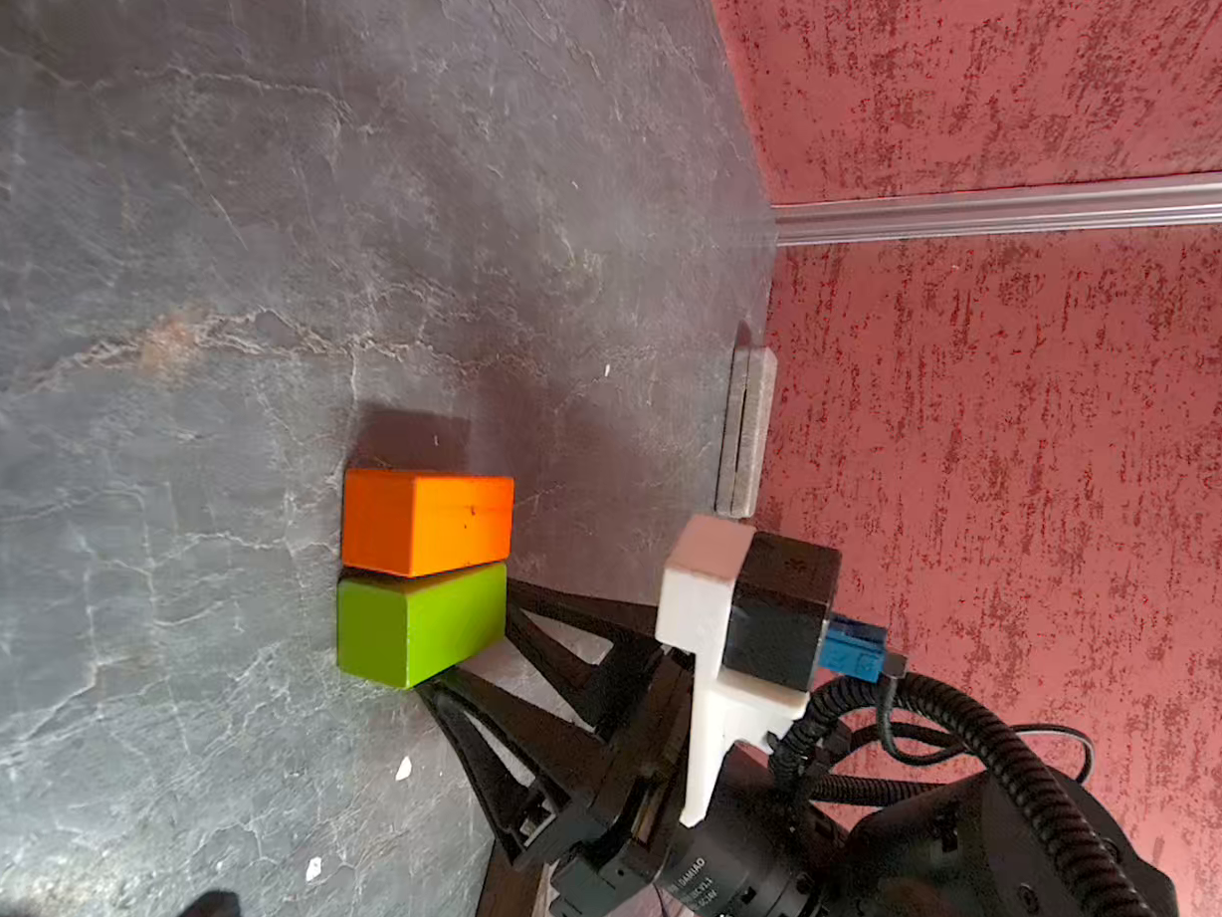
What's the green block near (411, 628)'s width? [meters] ~0.031 meters.
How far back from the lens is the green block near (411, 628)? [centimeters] ~21.0 centimeters.
